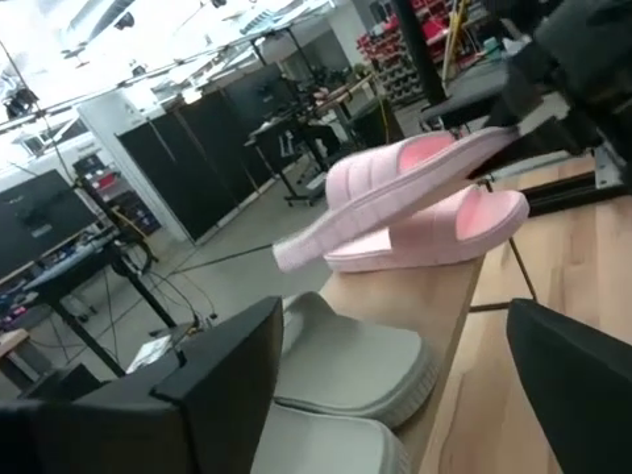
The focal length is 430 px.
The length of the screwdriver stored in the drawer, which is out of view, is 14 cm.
Operator: camera distance: the spot at pixel [458, 148] less than the spot at pixel [174, 127]?
Robot: Yes.
Operator: Find the depth of the spot at pixel [281, 327]. Use metres.
Robot: 0.10
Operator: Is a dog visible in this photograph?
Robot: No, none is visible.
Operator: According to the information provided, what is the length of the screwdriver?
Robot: 14 cm
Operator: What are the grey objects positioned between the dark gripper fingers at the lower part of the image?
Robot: They are a pair of grey slide sandals.
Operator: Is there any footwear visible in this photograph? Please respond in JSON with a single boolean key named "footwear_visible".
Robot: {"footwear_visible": true}
Operator: How much extra depth does the spot at pixel [184, 140] have over the pink slide @ [386, 198], in metres?
Robot: 5.16
